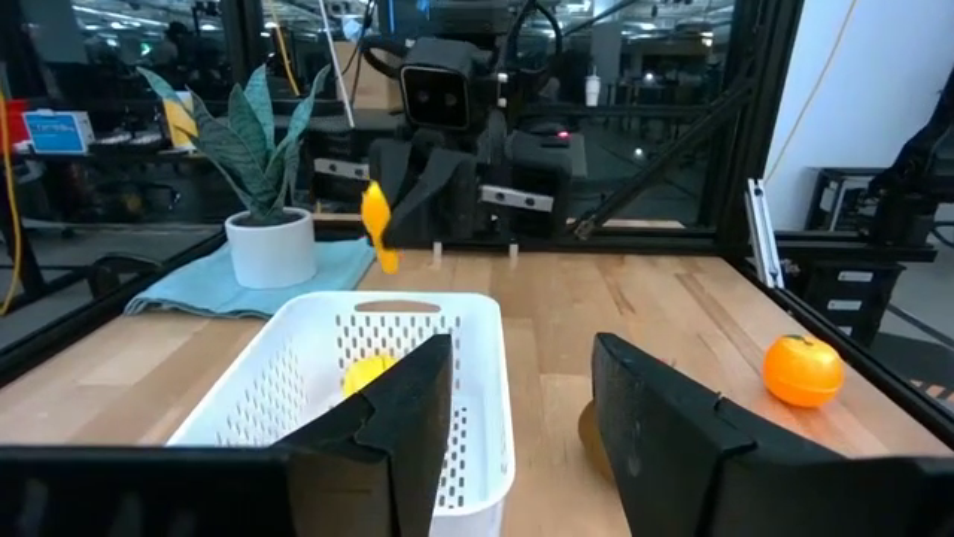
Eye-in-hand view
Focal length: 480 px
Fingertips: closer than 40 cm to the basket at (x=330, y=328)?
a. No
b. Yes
b.
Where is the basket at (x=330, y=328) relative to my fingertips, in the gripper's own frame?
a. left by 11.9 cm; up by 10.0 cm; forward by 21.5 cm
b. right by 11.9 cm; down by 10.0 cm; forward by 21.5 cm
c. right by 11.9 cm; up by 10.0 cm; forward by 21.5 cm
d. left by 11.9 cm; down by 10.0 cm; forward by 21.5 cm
d.
